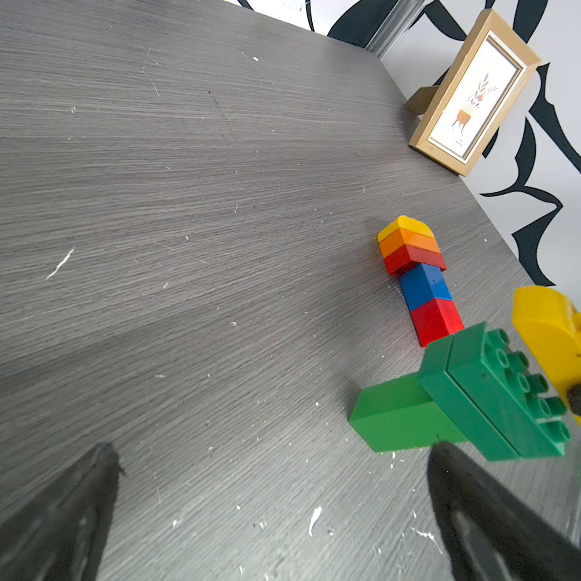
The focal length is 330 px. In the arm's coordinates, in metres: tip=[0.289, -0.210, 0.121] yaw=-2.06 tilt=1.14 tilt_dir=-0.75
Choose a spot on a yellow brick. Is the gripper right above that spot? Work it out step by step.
Yellow brick: at (573, 354)
Spot straight below the gripper: (171, 487)
Offset right in the picture ≈ 0.140 m
Offset up in the picture ≈ 0.045 m
Picture right, in the arm's axes = (cos(yaw), sin(yaw)) = (cos(-2.06), sin(-2.06)) = (-0.470, -0.883)
Picture up, in the arm's axes = (-sin(yaw), cos(yaw)) = (0.883, -0.470)
Move = offset right * picture right + offset up * picture up = 0.140 * (-0.470, -0.883) + 0.045 * (0.883, -0.470) = (-0.026, -0.145) m
Target = tip + move = (0.289, -0.210) + (-0.026, -0.145) = (0.263, -0.355) m
Length of the move = sqrt((-0.026)^2 + (-0.145)^2) = 0.147 m
Lined up (within 0.02 m)? 0.147 >= 0.02, so no
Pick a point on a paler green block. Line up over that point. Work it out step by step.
Paler green block: at (399, 420)
Spot straight below the gripper: (171, 487)
Offset right in the picture ≈ 0.131 m
Offset up in the picture ≈ 0.036 m
Picture right, in the arm's axes = (cos(yaw), sin(yaw)) = (cos(-2.06), sin(-2.06)) = (-0.470, -0.883)
Picture up, in the arm's axes = (-sin(yaw), cos(yaw)) = (0.883, -0.470)
Move = offset right * picture right + offset up * picture up = 0.131 * (-0.470, -0.883) + 0.036 * (0.883, -0.470) = (-0.030, -0.133) m
Target = tip + move = (0.289, -0.210) + (-0.030, -0.133) = (0.259, -0.343) m
Length of the move = sqrt((-0.030)^2 + (-0.133)^2) = 0.136 m
Lined up before moving (within 0.02 m)? 0.136 >= 0.02, so no
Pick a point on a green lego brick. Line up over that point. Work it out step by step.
Green lego brick: at (486, 368)
Spot straight below the gripper: (171, 487)
Offset right in the picture ≈ 0.121 m
Offset up in the picture ≈ 0.045 m
Picture right, in the arm's axes = (cos(yaw), sin(yaw)) = (cos(-2.06), sin(-2.06)) = (-0.470, -0.883)
Picture up, in the arm's axes = (-sin(yaw), cos(yaw)) = (0.883, -0.470)
Move = offset right * picture right + offset up * picture up = 0.121 * (-0.470, -0.883) + 0.045 * (0.883, -0.470) = (-0.017, -0.128) m
Target = tip + move = (0.289, -0.210) + (-0.017, -0.128) = (0.272, -0.338) m
Length of the move = sqrt((-0.017)^2 + (-0.128)^2) = 0.129 m
Lined up before moving (within 0.02 m)? 0.129 >= 0.02, so no
